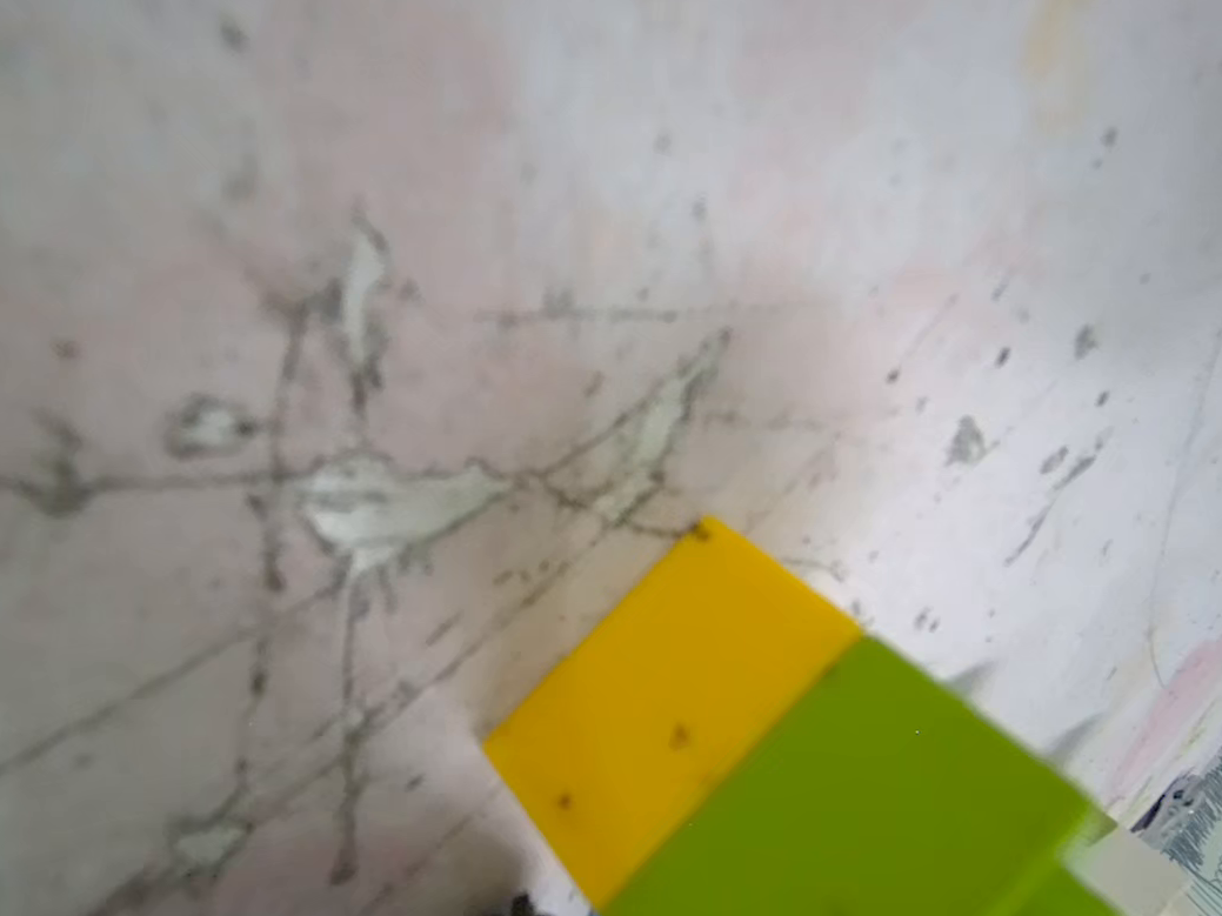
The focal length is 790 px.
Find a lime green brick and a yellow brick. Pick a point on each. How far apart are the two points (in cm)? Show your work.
Lime green brick: at (885, 829), depth ≈ 5.8 cm
Yellow brick: at (618, 747), depth ≈ 7.1 cm
Offset in the image plane ≈ 1.8 cm
Depth offset = 7.1 - 5.8 = 1.3 cm
Total distance = √(offset in the image plane² + depth offset²) = √(1.8² + 1.3²) = 2.2 cm
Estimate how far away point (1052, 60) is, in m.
0.076
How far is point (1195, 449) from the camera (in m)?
0.161
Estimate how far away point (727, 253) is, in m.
0.065
